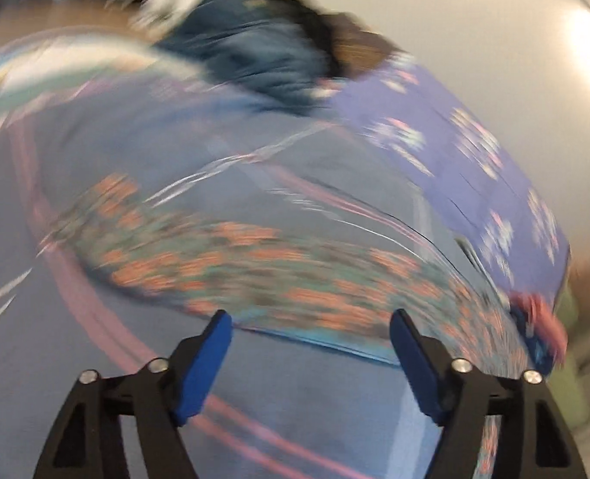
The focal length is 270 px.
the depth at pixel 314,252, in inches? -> 11.9 inches
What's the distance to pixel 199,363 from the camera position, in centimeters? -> 7.6 centimeters
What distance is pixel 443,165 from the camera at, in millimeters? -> 951 millimeters
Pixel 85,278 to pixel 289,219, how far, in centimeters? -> 25.5 centimeters
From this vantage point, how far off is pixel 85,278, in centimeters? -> 16.6 centimeters
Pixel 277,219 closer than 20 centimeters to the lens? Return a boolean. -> false
